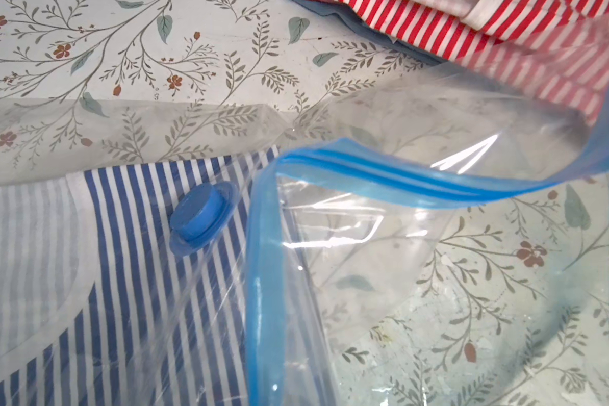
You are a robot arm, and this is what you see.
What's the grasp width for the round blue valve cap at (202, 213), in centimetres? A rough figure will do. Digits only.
3
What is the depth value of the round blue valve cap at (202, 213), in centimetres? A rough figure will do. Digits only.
22
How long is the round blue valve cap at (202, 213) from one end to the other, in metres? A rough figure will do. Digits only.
0.06
